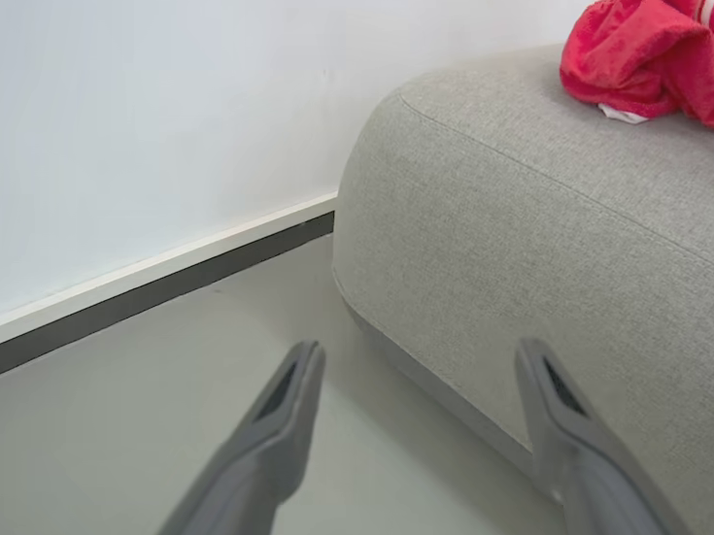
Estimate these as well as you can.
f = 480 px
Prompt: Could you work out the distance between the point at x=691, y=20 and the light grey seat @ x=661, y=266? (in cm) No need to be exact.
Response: About 17 centimetres apart.

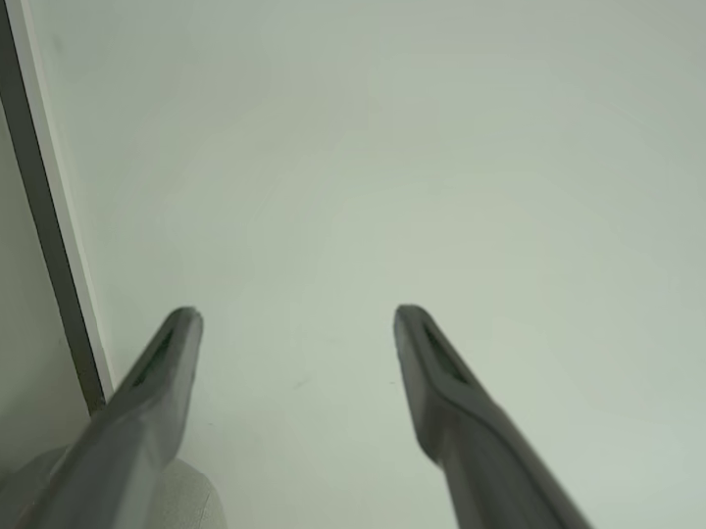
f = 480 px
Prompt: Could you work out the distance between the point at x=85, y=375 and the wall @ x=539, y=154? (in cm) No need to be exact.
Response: About 85 centimetres apart.

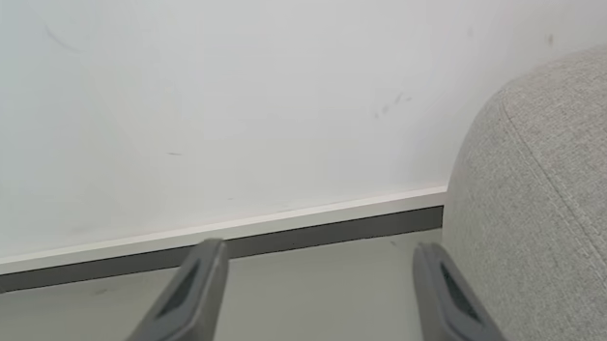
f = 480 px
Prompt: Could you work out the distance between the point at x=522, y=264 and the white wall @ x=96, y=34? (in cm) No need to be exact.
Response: About 53 centimetres apart.

